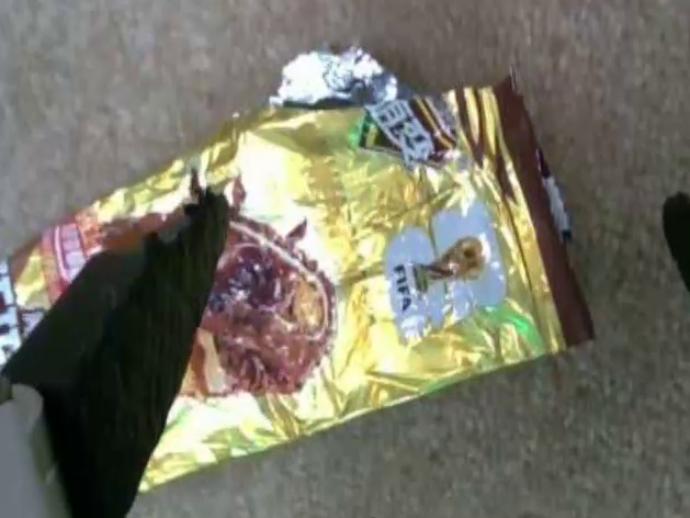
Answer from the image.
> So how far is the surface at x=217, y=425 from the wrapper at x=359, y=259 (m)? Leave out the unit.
0.059
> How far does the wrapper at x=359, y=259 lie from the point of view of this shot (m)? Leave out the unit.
0.147
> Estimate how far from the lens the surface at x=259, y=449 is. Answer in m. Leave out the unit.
0.163
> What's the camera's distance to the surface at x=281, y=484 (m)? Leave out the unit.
0.173
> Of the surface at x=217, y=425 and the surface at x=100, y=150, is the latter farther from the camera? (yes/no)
yes
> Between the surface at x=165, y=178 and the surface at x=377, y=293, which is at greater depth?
surface at x=165, y=178
